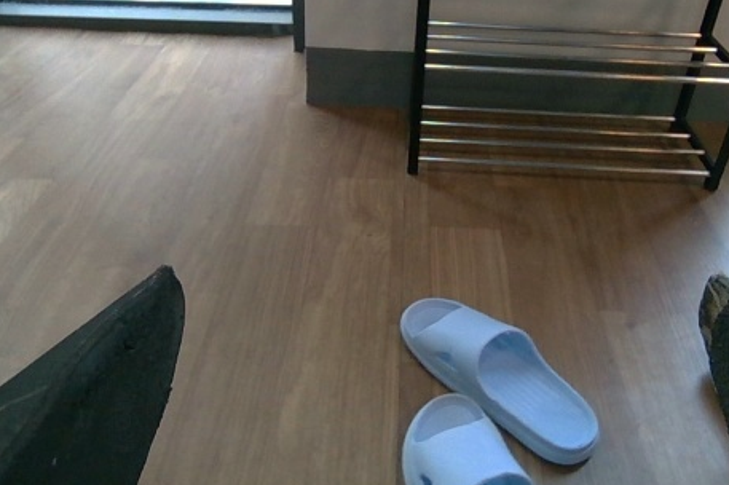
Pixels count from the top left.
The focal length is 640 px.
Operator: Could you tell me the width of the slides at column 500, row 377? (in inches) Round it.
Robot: 4 inches.
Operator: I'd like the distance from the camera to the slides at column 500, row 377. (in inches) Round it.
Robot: 27 inches.
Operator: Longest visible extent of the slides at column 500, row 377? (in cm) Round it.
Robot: 24 centimetres.
